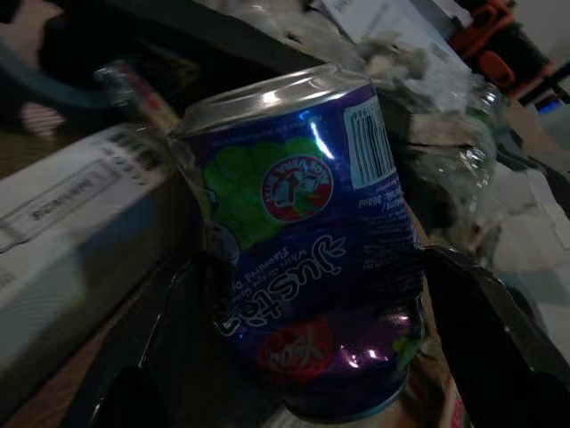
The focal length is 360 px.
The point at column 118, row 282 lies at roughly 0.100 metres from the camera.
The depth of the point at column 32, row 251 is 0.082 metres.
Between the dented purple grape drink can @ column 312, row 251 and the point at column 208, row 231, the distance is 0.027 metres.
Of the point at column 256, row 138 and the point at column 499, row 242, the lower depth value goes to the point at column 256, row 138.
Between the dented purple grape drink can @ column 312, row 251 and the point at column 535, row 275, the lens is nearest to the dented purple grape drink can @ column 312, row 251.
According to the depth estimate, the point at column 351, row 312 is 0.095 metres from the camera.
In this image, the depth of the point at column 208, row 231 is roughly 0.092 metres.
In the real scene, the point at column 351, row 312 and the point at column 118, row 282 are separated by 0.064 metres, point to point.
